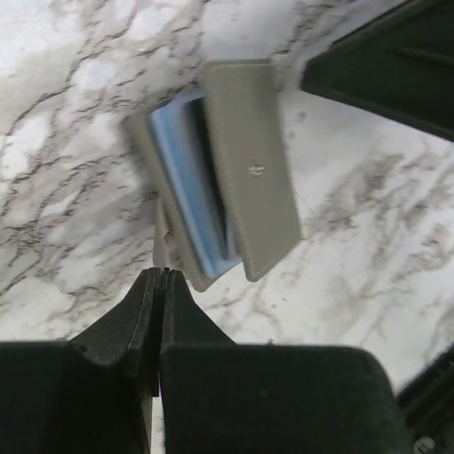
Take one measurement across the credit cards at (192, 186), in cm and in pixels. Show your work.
Physical span ~ 9.5 cm
Edges: (173, 99), (213, 280)
Apparent span = sqrt((213 - 173)**2 + (280 - 99)**2) = 185 px
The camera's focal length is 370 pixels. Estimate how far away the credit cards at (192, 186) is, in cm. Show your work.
Distance = focal length * physical span / apparent span = 370 * 9.5 / 185 = 19.0 cm
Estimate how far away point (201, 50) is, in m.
0.196
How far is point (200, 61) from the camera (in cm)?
19.7
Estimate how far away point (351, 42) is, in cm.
14.5
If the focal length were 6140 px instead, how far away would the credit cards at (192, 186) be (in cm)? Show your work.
Distance = focal length * physical span / apparent span = 6140 * 9.5 / 185 = 315.3 cm
